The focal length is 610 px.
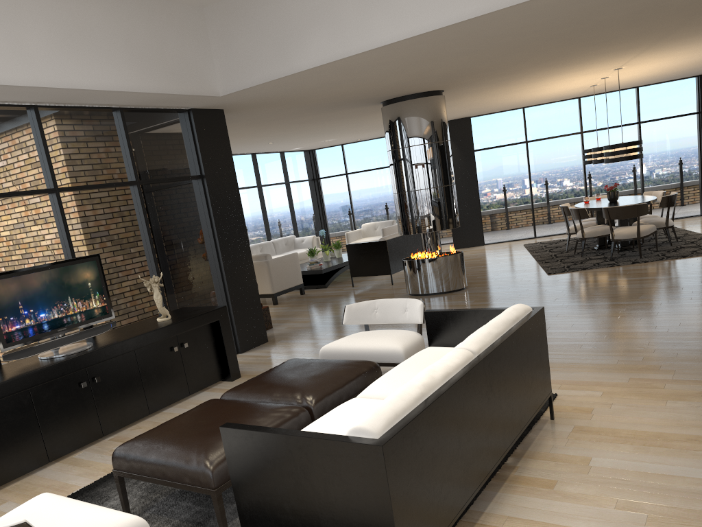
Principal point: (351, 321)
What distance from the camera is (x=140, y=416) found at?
5154 millimetres

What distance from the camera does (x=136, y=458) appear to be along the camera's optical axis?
3274 millimetres

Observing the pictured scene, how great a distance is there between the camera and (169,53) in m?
5.52

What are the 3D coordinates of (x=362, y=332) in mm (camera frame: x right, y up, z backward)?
(102, -93, -5154)

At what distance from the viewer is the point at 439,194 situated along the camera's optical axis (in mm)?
8302

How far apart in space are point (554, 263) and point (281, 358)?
16.8ft

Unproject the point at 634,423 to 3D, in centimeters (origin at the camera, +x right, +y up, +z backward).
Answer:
(172, -62, -366)

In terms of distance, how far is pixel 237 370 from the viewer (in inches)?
236

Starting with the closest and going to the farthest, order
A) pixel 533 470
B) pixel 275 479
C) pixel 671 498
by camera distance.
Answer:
1. pixel 275 479
2. pixel 671 498
3. pixel 533 470

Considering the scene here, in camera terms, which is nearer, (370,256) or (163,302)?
(163,302)

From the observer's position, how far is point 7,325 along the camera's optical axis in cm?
446

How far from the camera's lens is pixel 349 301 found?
363 inches

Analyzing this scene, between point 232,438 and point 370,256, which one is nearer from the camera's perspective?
point 232,438

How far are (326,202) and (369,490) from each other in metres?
13.3

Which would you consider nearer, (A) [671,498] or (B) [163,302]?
(A) [671,498]

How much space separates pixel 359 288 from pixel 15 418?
6.61 m

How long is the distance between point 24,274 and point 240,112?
3.61 metres

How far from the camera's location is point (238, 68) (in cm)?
583

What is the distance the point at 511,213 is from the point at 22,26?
10522 millimetres

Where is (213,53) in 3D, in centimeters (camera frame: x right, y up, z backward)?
(-135, 263, -594)

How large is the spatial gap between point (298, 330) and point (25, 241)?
137 inches

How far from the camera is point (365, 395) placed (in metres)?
3.42

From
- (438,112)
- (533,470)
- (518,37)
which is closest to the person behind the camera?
(533,470)
